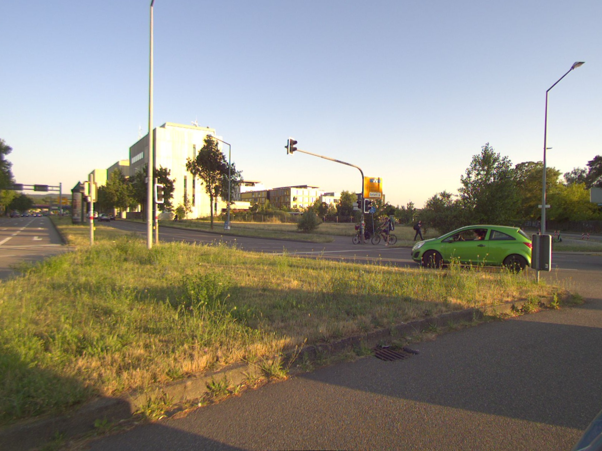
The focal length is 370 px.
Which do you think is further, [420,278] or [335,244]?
[335,244]

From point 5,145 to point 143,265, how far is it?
2131 inches

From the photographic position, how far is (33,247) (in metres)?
19.0

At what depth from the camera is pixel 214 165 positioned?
144 ft

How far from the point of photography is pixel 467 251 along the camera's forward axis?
11887mm

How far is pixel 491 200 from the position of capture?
29966 mm

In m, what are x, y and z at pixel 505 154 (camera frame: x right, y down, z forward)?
(16.61, -5.58, 29.60)

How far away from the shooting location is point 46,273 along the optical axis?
8.37m

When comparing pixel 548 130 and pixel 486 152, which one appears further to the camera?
pixel 486 152

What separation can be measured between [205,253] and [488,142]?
26.2m

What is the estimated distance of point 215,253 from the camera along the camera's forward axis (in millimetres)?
12721

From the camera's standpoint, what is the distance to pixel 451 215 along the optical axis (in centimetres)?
2944

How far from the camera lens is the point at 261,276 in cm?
846

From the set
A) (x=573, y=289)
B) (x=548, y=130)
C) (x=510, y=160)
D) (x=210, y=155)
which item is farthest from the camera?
(x=210, y=155)

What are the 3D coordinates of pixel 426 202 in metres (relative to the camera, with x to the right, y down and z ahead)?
(10.87, -1.94, 31.92)

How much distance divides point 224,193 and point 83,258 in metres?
36.0

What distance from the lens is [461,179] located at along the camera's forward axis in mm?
31194

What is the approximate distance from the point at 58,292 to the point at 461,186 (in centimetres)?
3120

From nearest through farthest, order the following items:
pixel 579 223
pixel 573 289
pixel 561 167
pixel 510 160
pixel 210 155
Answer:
pixel 573 289, pixel 510 160, pixel 210 155, pixel 579 223, pixel 561 167

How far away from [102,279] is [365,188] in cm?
2093

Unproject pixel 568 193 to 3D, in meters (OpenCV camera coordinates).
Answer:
(47.40, -5.48, 64.02)

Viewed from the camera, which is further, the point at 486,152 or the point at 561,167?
the point at 561,167

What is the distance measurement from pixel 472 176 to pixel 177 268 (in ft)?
93.9
